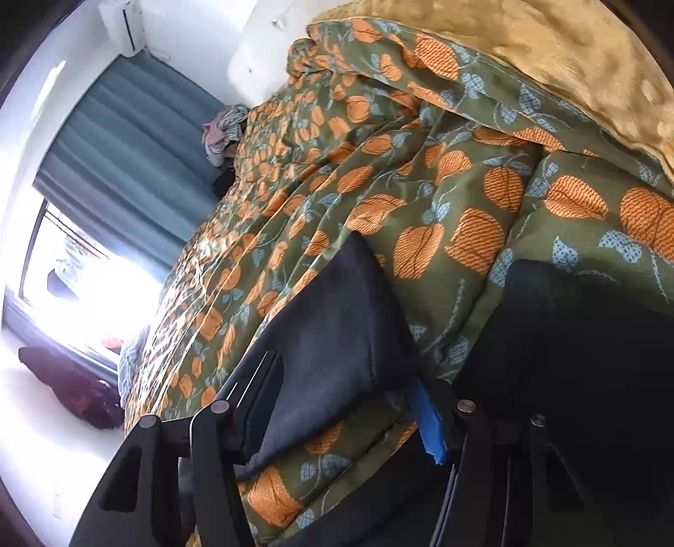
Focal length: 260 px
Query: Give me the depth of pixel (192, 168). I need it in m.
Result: 1.87m
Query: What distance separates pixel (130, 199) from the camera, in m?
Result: 1.60m
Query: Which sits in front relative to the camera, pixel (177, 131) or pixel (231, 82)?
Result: Pixel (231, 82)
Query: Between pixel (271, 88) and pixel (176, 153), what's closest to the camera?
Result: Pixel (271, 88)
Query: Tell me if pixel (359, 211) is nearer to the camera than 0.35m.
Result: Yes
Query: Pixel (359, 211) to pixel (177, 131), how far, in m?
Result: 2.48m
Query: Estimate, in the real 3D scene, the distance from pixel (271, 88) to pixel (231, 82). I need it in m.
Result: 0.40m
